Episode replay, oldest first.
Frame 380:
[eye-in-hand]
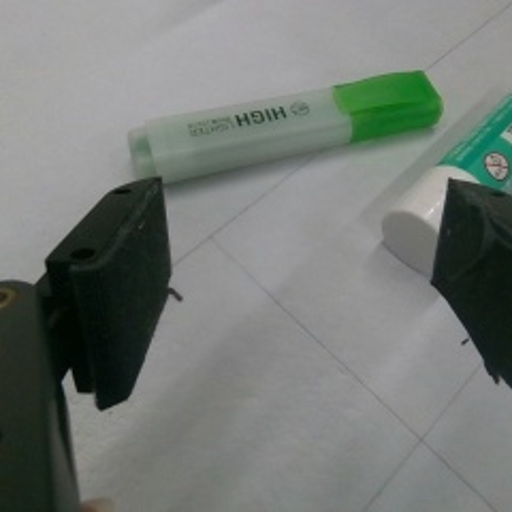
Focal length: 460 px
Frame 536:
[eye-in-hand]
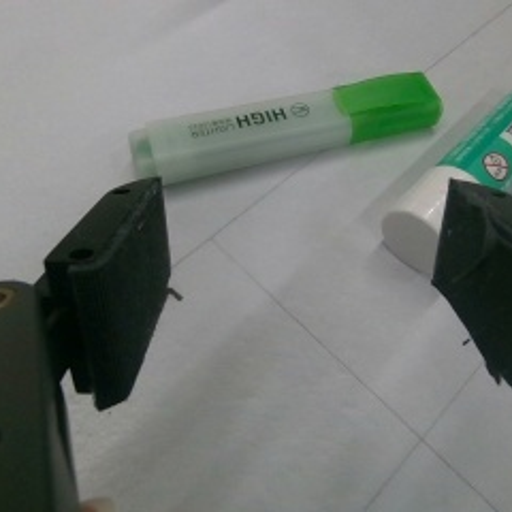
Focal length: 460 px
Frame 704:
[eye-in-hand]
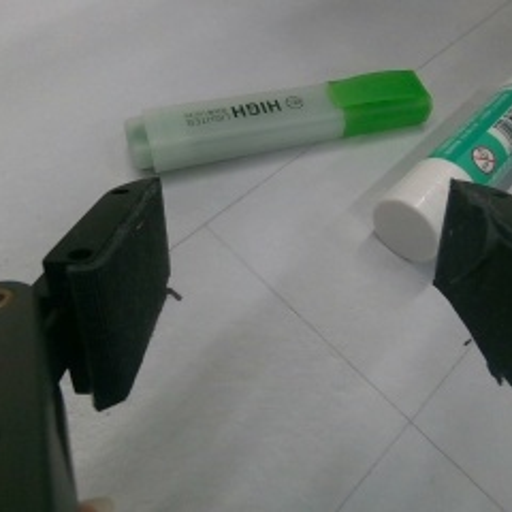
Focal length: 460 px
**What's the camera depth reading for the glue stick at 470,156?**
around 15.5 centimetres

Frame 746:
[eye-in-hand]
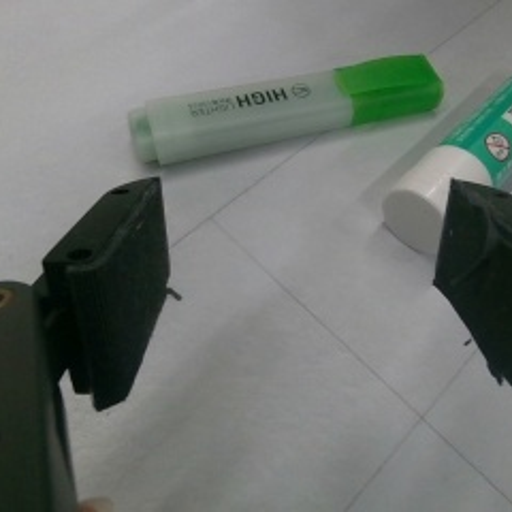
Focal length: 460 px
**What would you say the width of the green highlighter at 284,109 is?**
around 2.2 centimetres

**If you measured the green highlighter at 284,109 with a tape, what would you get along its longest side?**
around 11.8 centimetres

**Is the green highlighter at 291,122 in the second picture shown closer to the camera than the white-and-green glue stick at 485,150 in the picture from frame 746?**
no

